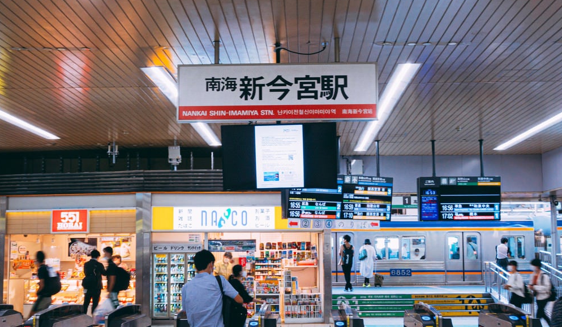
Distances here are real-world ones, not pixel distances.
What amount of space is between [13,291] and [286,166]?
9.43 metres

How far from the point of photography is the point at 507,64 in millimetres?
7166

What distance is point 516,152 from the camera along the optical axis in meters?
13.8

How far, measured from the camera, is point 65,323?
7000 mm

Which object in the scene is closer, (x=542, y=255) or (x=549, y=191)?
(x=549, y=191)

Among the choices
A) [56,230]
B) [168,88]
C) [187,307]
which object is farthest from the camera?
[56,230]

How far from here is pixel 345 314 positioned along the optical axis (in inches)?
259

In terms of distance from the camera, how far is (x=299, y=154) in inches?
251

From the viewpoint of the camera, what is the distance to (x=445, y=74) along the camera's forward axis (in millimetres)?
7598

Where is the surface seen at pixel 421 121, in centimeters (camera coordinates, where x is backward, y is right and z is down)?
(-1025, 255, -77)

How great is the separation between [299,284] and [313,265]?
1.98ft

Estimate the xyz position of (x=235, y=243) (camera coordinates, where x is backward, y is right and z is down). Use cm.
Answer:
(-1306, -106, 188)

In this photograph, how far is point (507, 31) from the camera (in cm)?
607

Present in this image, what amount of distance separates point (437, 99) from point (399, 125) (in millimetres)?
1770

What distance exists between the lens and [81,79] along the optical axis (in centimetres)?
768

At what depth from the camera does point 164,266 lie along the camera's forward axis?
1271 centimetres

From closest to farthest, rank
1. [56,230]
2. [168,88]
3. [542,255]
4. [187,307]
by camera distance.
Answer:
[187,307] < [168,88] < [56,230] < [542,255]

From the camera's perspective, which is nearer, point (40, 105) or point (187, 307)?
point (187, 307)

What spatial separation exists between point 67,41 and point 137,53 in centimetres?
80

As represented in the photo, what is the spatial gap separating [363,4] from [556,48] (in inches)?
107

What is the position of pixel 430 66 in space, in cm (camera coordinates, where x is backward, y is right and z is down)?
(-727, 193, -125)

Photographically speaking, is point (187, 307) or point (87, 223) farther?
point (87, 223)

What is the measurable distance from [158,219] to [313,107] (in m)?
7.79
